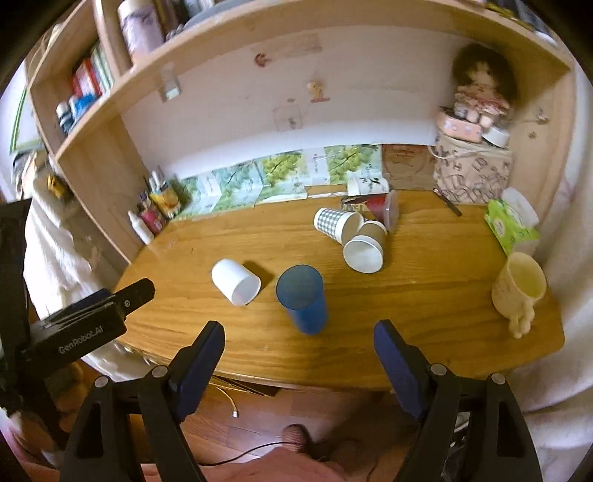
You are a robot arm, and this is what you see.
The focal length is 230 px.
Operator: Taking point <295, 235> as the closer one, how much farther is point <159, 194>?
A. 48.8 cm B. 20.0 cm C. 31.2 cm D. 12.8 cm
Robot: D. 12.8 cm
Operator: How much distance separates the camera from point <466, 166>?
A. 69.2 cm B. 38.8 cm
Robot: B. 38.8 cm
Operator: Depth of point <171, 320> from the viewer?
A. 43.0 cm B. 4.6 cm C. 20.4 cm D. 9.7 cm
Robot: A. 43.0 cm
